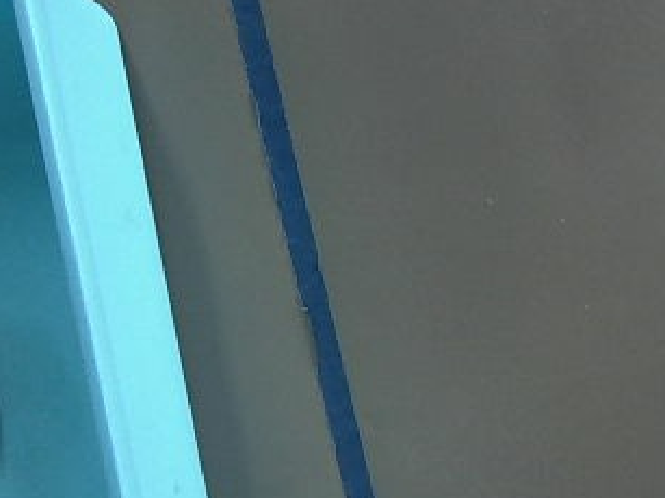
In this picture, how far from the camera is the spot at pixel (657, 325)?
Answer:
34.7 cm
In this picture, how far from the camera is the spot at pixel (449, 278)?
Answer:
35.2 cm
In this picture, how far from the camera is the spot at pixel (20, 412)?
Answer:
37.3 cm
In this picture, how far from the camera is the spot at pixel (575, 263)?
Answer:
34.7 cm
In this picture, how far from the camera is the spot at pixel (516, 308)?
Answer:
35.1 cm
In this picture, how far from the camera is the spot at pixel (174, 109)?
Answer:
35.5 cm
